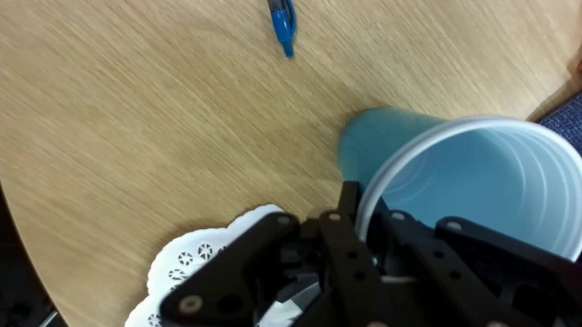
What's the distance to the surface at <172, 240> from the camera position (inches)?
About 10.6 inches

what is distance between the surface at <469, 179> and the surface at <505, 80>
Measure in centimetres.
About 10.4 centimetres

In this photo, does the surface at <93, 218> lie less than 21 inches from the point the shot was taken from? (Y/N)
Y

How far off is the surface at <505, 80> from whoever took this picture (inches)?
About 9.9 inches

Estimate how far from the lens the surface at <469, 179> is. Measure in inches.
About 7.8 inches

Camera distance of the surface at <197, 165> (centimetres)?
About 25.7 centimetres

